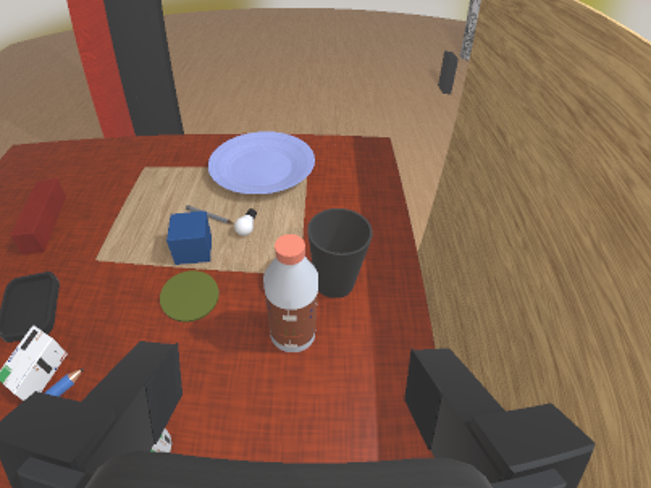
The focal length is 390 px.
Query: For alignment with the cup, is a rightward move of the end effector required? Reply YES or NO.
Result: YES
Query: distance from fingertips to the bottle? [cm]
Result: approx 28.0 centimeters
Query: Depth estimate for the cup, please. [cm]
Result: It's 55.1 centimeters away.
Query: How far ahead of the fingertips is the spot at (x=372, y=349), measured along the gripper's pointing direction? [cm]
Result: The spot at (x=372, y=349): 35.4 centimeters.
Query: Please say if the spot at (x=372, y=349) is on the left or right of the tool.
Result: My answer: right.
